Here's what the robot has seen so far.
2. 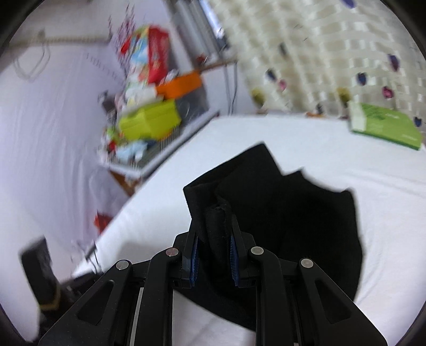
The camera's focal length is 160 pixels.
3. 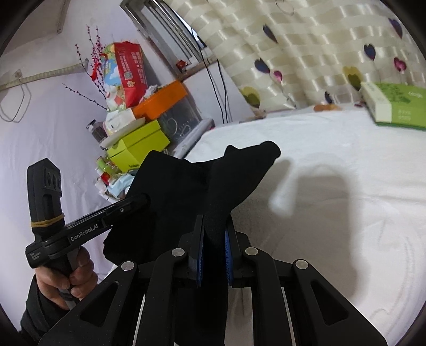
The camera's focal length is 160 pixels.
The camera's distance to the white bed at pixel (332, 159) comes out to 0.20 m.
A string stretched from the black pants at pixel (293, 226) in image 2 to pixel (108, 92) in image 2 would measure 1.23 m.
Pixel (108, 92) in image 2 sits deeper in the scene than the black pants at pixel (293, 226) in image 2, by 0.66 m.
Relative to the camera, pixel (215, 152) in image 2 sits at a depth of 0.41 m.
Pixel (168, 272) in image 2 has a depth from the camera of 0.06 m.
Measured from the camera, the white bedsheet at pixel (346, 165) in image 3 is 0.18 m away.
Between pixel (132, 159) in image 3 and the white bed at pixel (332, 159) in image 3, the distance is 0.53 m.
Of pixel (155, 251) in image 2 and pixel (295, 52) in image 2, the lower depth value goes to pixel (155, 251) in image 2.
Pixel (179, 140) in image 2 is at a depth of 0.60 m.
